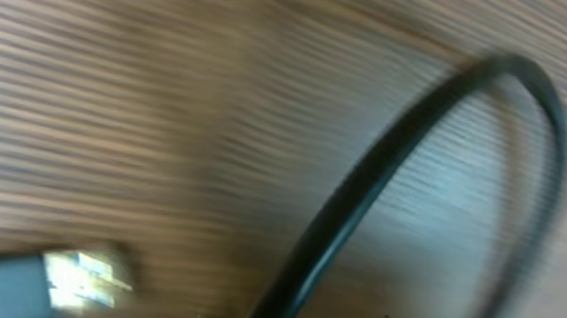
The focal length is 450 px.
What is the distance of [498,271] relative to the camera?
0.15 m

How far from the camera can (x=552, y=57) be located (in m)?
0.14

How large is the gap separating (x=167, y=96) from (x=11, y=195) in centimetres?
3.5

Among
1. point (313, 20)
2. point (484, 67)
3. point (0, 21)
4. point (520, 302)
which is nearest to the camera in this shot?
point (0, 21)

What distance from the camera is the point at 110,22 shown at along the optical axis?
88mm

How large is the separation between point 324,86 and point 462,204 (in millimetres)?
62

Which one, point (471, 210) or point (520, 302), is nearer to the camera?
point (471, 210)

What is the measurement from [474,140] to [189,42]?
0.09m

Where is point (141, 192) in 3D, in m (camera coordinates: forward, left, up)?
(0.097, 0.030, -0.007)

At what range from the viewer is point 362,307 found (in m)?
0.13

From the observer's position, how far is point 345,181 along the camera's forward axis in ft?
0.37

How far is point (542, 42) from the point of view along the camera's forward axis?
133mm

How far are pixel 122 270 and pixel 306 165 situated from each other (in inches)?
1.92

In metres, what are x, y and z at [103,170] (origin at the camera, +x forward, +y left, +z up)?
(0.093, 0.037, -0.002)

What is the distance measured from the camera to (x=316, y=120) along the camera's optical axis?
0.11 m

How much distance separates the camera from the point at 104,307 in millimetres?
99

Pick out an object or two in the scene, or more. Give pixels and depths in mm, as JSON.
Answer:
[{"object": "grey plug", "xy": [32, 289], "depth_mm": 91}]

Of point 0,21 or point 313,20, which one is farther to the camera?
point 313,20
